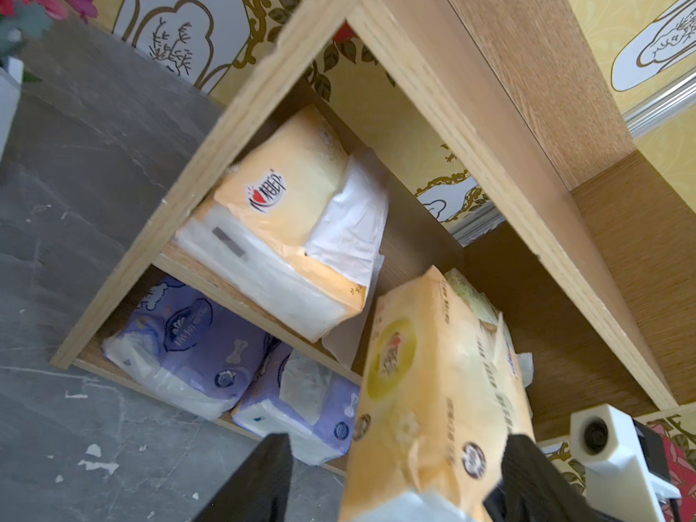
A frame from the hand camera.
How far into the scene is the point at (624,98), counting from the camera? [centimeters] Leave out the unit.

61.4

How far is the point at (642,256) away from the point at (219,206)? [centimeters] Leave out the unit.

34.4

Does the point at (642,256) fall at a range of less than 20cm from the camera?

No

